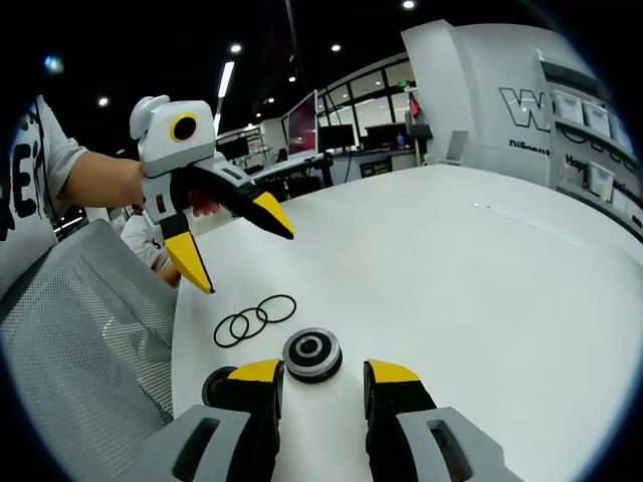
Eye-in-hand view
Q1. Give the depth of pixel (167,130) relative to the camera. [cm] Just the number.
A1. 12.1

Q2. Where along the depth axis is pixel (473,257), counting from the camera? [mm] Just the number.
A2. 221

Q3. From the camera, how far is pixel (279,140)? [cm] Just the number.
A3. 428.4

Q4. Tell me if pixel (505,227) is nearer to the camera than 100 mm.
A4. No.

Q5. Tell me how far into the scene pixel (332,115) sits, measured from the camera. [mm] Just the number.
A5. 3719

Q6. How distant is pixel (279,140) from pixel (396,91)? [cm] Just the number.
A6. 279.5

